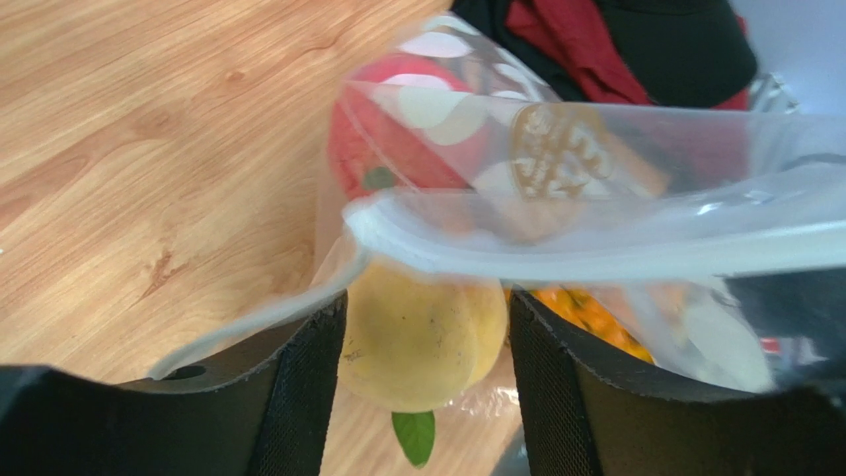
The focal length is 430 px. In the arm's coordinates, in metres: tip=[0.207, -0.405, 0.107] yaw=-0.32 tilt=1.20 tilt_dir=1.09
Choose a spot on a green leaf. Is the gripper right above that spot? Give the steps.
Green leaf: pixel (412, 424)
Going straight down, the gripper lands at: (359, 322)
Gap right in the image ≈ 0.030 m
Gap up in the image ≈ -0.051 m
Image right, in the arm's axes = (cos(yaw), sin(yaw)) = (cos(-0.32), sin(-0.32)) = (0.949, -0.315)
Image up, in the arm's axes = (-sin(yaw), cos(yaw)) = (0.315, 0.949)
Move = gap right × image right + gap up × image up = 0.030 × (0.949, -0.315) + (-0.051) × (0.315, 0.949) = (0.012, -0.058) m
Target = tip + move = (0.207, -0.405) + (0.012, -0.058) = (0.219, -0.463) m
Length of the move = √(0.012² + (-0.058)²) = 0.059 m
Lined up (within 0.02 m)? 0.059 ≥ 0.02, so no
